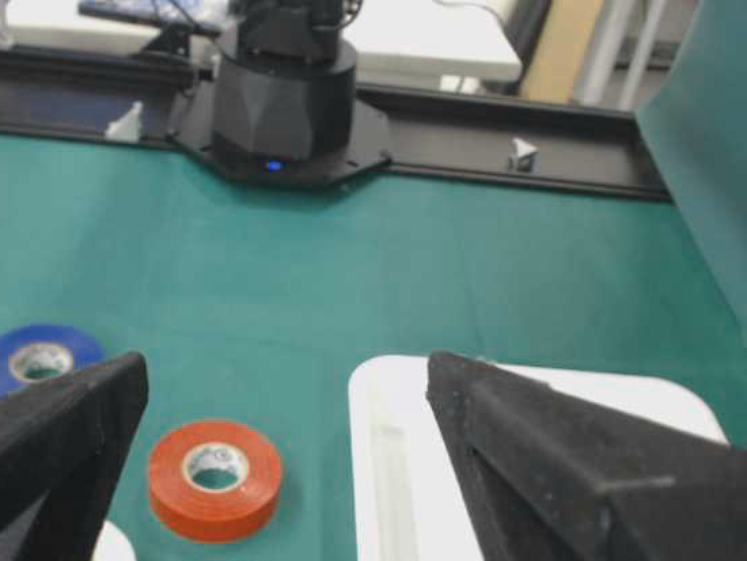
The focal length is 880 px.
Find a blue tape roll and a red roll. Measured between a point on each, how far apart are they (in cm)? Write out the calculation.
Blue tape roll: at (38, 352), depth ≈ 53.1 cm
Red roll: at (213, 474), depth ≈ 49.3 cm
Difference across the image ≈ 12.9 cm
Depth difference = 53.1 − 49.3 = 3.8 cm
Total distance = √(difference across the image² + depth difference²) = √(12.9² + 3.8²) = 13.4 cm
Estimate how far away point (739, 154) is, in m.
0.69
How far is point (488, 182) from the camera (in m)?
0.79
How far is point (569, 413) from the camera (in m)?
0.11
